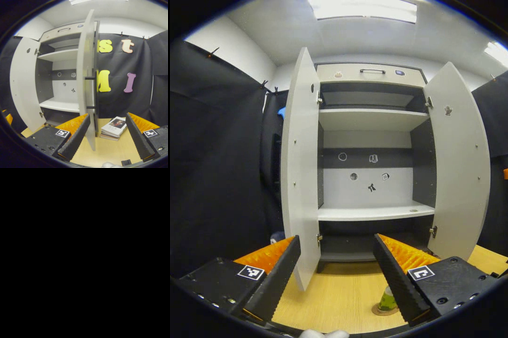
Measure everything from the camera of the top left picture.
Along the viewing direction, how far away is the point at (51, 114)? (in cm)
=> About 68.7 cm.
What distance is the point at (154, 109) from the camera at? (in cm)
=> About 58.3 cm.
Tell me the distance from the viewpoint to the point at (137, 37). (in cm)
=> About 69.2 cm.
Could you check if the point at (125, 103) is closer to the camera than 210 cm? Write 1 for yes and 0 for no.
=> 1
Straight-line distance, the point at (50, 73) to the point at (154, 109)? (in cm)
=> About 134.9 cm.
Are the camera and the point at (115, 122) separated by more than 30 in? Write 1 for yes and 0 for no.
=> 0
